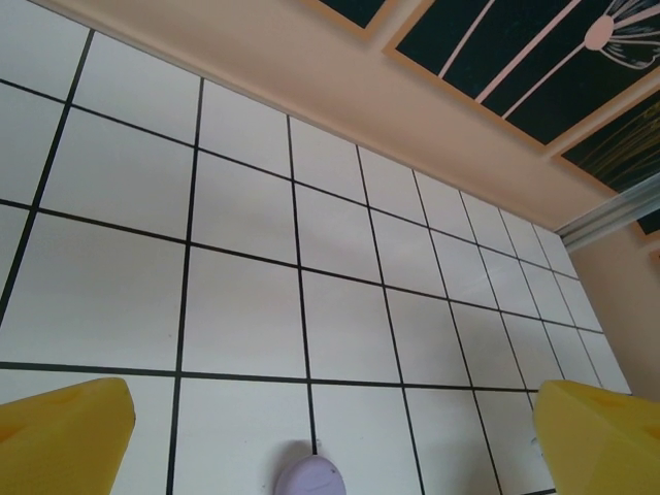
From the camera's viewpoint, the farther of pixel (605, 243) and the lilac case at (306, 477) is pixel (605, 243).
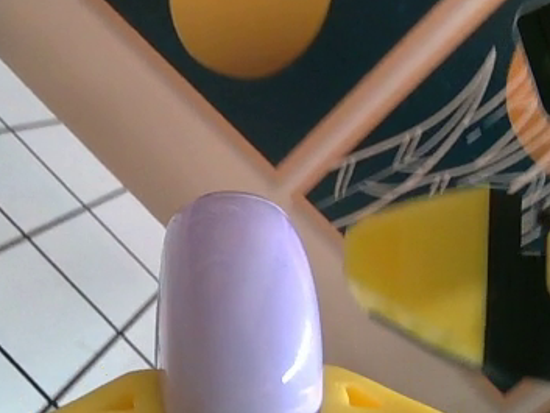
From the camera's viewpoint, the farther of the case at (239, 348) and pixel (195, 119) is pixel (195, 119).
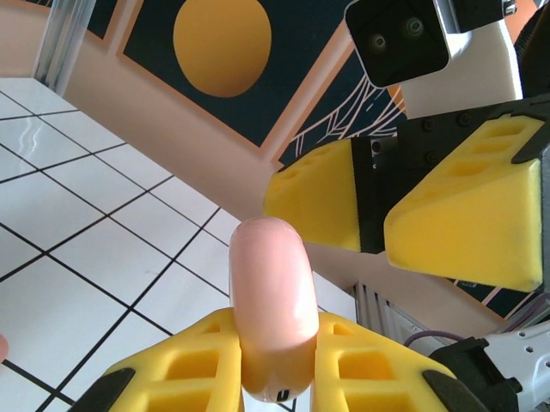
From the camera's viewpoint, the farther of the white tiled tabletop at (77, 283) and pixel (254, 21) is pixel (254, 21).
